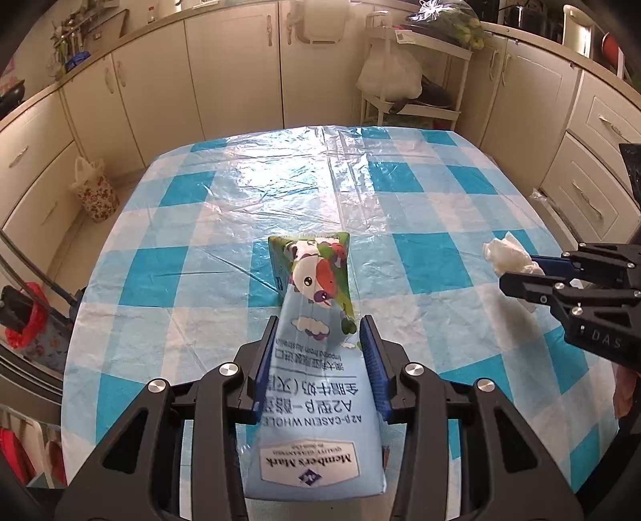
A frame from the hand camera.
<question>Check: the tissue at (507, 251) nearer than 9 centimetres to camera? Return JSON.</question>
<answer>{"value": false}</answer>
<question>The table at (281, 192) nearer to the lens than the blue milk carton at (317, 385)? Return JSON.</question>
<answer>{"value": false}</answer>
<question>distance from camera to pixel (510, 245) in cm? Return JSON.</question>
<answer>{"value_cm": 13.8}</answer>
